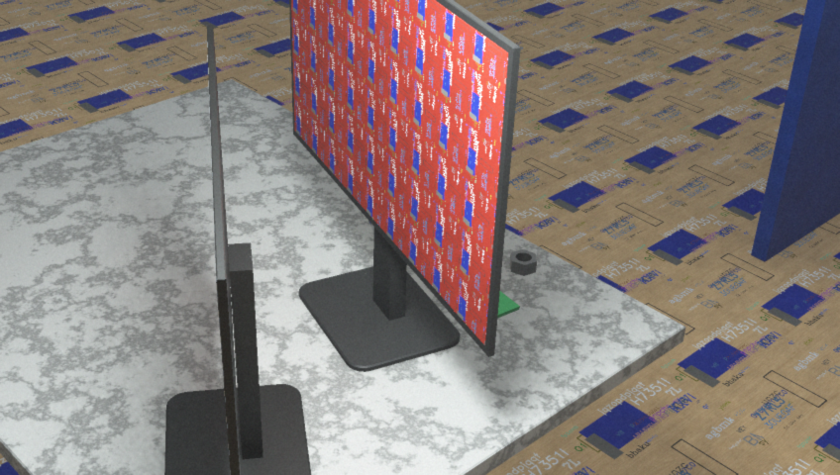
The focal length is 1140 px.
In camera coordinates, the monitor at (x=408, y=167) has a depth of 4.6 ft.
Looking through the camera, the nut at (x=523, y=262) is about 5.7 ft away.
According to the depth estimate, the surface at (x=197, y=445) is 4.5 ft from the camera.
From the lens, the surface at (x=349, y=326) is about 5.2 ft away.
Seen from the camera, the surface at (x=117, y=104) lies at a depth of 12.5 ft.
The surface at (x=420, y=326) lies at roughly 5.2 ft from the camera.
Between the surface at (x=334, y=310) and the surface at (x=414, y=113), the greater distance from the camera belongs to the surface at (x=334, y=310).
